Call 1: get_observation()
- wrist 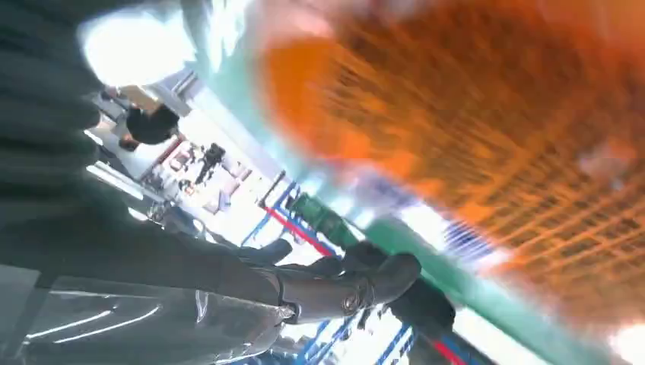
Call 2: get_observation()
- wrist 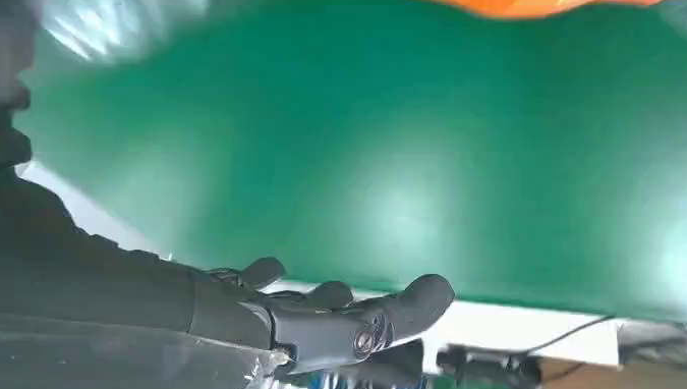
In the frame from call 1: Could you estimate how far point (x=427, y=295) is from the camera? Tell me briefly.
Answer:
The camera is 73.7 centimetres from point (x=427, y=295).
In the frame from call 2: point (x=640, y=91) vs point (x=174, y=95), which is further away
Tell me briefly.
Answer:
Point (x=174, y=95), by depth.
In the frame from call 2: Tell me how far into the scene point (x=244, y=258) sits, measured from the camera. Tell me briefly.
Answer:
71.4 centimetres.
